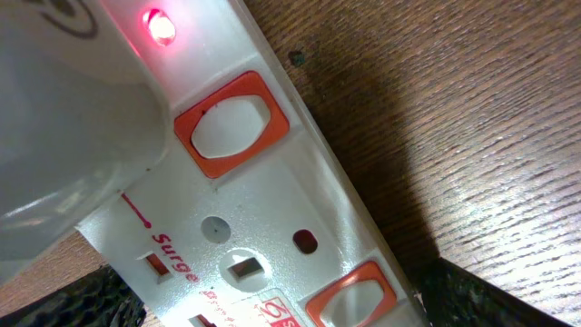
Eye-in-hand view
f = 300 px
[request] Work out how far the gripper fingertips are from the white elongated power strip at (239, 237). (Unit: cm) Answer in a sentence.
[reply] The white elongated power strip at (239, 237) sits 3.3 cm from the gripper's fingertips.
